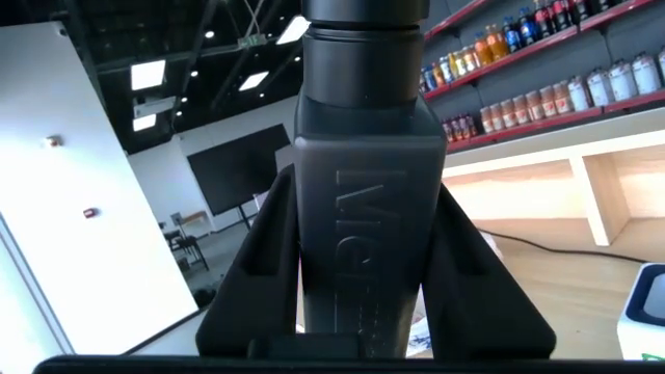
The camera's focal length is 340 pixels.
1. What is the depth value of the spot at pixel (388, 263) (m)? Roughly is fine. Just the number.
0.09
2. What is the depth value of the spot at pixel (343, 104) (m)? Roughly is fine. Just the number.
0.08
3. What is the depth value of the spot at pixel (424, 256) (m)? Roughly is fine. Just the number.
0.09
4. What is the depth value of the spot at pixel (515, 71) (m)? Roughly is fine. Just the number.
2.20
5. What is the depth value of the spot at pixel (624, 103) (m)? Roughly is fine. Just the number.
1.66
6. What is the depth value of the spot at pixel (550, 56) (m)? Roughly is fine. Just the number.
2.01
